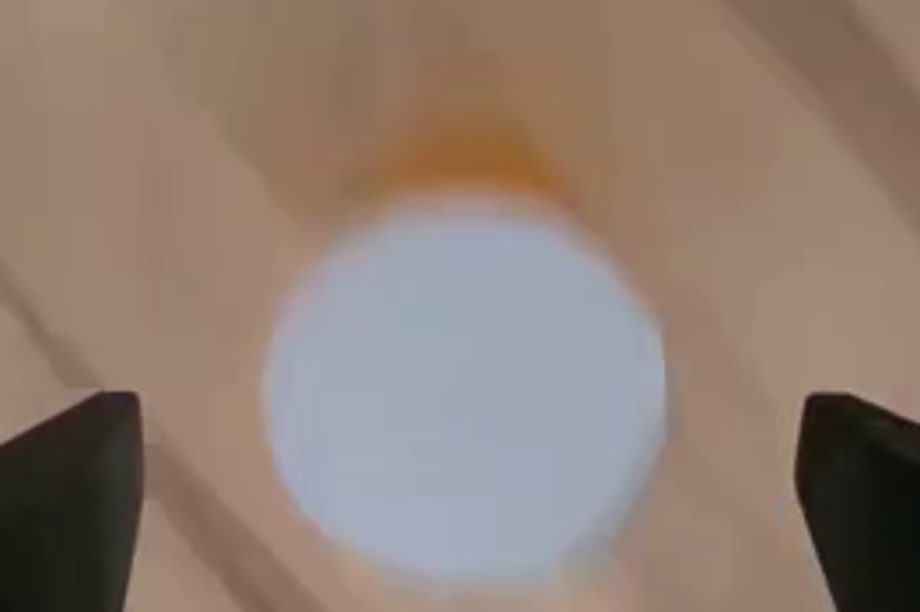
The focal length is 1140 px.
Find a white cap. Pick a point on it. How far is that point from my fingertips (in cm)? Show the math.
Where the fingertips would meet: pixel (488, 435), depth ≈ 10.9 cm
White cap: pixel (466, 358), depth ≈ 12.7 cm
Ahead = object depth - fingertip depth = 12.7 - 10.9 = 1.8 cm
Right of the fingertips ≈ -0.1 cm
Down from the fingertips ≈ -0.6 cm
Straight-line distance = √(ahead² + right² + down²) = √(1.8² + (-0.1)² + (-0.6)²) = 1.9 cm
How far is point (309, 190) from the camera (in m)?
0.19
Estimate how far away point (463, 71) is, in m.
0.19
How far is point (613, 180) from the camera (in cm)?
18.8
